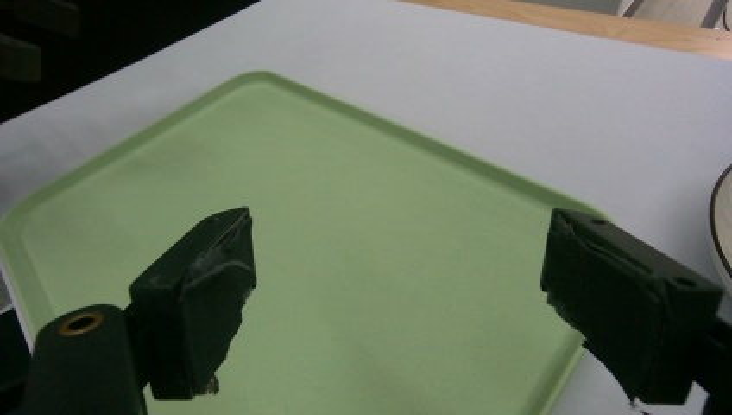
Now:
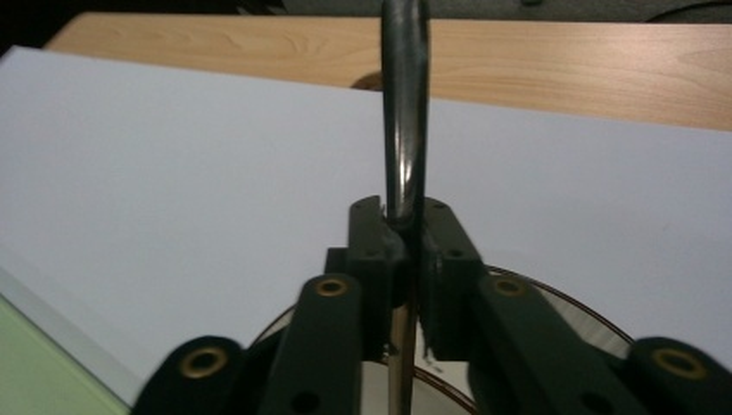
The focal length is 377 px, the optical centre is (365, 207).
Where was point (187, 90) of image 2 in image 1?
[507, 31]
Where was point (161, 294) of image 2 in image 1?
[539, 147]
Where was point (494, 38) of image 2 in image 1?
out of view
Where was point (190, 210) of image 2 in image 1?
[547, 102]
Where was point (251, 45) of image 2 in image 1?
[543, 21]
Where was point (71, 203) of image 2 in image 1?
[408, 79]
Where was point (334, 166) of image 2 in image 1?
[695, 98]
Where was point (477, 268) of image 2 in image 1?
on the gripper
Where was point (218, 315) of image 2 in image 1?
[608, 168]
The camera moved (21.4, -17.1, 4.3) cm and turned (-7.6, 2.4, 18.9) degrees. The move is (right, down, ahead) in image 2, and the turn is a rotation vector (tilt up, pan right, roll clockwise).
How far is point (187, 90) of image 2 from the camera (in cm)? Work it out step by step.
In image 1: (507, 31)
Lens distortion: small
With the camera's turn undone = (507, 31) rotated by (7.6, -2.4, -18.9) degrees = (423, -69)
Shift in x = 423 - 187 = 236 px
Pixels from centre = 423 - 365 = 58 px
Depth = (focal length * move right - pixels from centre * move ahead) / shift = (377 * 21.4 - 58 * 4.3) / 236 = (8067.8 - 249.4) / 236 = 7818.4 / 236 = 33.1 cm
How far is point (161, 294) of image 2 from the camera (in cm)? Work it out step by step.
In image 1: (539, 147)
Lens distortion: small
With the camera's turn undone = (539, 147) rotated by (7.6, -2.4, -18.9) degrees = (489, 44)
Shift in x = 489 - 161 = 328 px
Pixels from centre = 489 - 365 = 124 px
Depth = (focal length * move right - pixels from centre * move ahead) / shift = (377 * 21.4 - 124 * 4.3) / 328 = (8067.8 - 533.2) / 328 = 7534.6 / 328 = 23.0 cm
